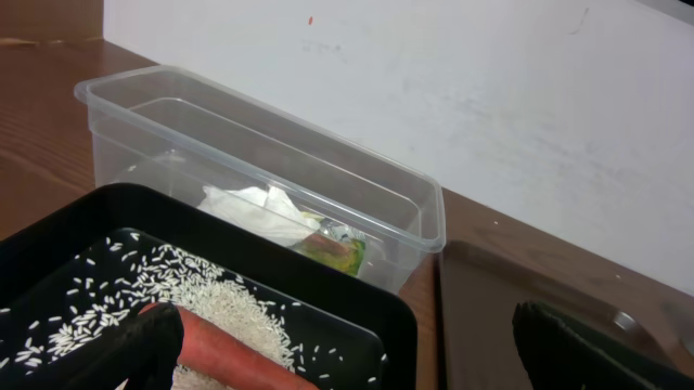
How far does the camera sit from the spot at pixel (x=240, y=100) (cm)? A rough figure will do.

Close to 39 cm.

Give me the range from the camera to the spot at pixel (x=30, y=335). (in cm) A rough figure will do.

About 21 cm from the camera.

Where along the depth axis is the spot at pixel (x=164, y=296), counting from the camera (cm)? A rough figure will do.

It's roughly 26 cm from the lens.

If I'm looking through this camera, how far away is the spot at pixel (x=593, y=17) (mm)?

Looks like 481 mm.

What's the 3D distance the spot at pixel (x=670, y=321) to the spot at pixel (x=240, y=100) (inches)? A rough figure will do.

About 27 in apart.

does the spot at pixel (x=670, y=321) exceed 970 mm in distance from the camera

no

